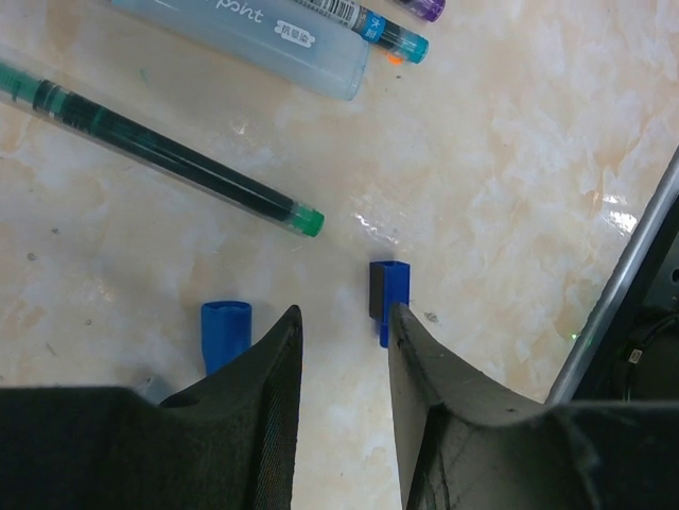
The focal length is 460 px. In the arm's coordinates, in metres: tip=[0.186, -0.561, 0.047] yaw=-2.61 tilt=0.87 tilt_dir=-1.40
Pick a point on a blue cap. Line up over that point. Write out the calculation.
Blue cap: at (224, 313)
Going straight down, the gripper lands at: (320, 300)
Error right in the image ~ -0.037 m
Error up in the image ~ 0.000 m
Image right, in the arm's axes = (cos(yaw), sin(yaw)) = (cos(-2.61), sin(-2.61)) = (-0.862, -0.507)
Image up, in the arm's axes = (-sin(yaw), cos(yaw)) = (0.507, -0.862)
Move = error right * image right + error up * image up = -0.037 * (-0.862, -0.507) + 0.000 * (0.507, -0.862) = (0.032, 0.019) m
Goal = tip + move = (0.186, -0.561) + (0.032, 0.019) = (0.218, -0.542) m
Distance to move = sqrt(0.032**2 + 0.019**2) = 0.037 m
Lined up before moving (within 0.02 m)? 0.037 >= 0.02, so no
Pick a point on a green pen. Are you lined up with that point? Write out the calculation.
Green pen: at (55, 103)
Going straight down, the gripper lands at: (320, 300)
Error right in the image ~ -0.084 m
Error up in the image ~ 0.063 m
Image right, in the arm's axes = (cos(yaw), sin(yaw)) = (cos(-2.61), sin(-2.61)) = (-0.862, -0.507)
Image up, in the arm's axes = (-sin(yaw), cos(yaw)) = (0.507, -0.862)
Move = error right * image right + error up * image up = -0.084 * (-0.862, -0.507) + 0.063 * (0.507, -0.862) = (0.104, -0.012) m
Goal = tip + move = (0.186, -0.561) + (0.104, -0.012) = (0.290, -0.573) m
Distance to move = sqrt(0.104**2 + (-0.012)**2) = 0.105 m
Lined up (within 0.02 m)? 0.105 >= 0.02, so no
